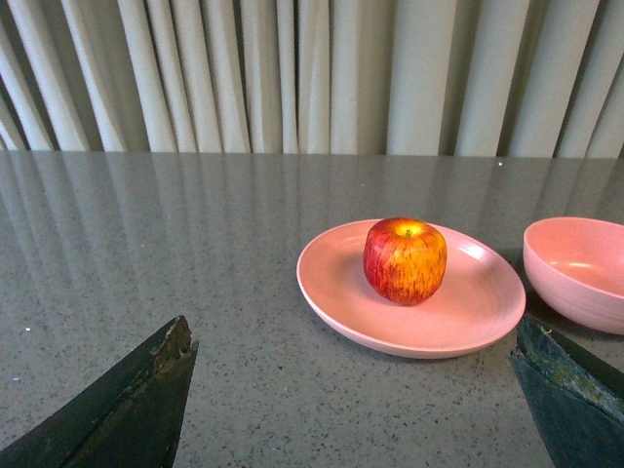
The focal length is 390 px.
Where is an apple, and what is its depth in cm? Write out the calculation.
Pixel: (404, 248)
Opposite edges: (395, 303), (412, 219)
Span in the image = √((412 - 395)² + (303 - 219)²) = 86 px
Actual span ≈ 7.3 cm
Depth = focal length × actual span / span in the image = 390 × 7.3 / 86 = 33.1 cm
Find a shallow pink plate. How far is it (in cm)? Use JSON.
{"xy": [475, 307], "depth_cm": 33.6}
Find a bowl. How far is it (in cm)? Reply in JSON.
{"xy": [572, 255], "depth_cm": 37.9}
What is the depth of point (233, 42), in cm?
64.4
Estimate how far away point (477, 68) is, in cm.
65.7
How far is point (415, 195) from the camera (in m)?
0.574
